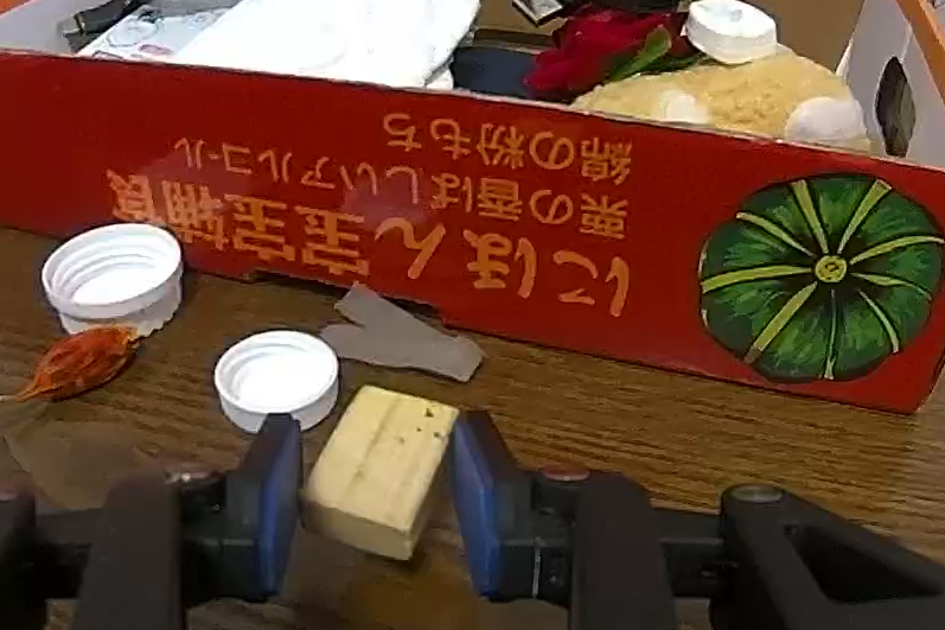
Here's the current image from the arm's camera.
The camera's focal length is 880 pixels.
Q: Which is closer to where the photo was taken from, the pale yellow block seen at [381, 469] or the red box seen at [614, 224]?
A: the pale yellow block
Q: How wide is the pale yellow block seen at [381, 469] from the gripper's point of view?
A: about 2.0 cm
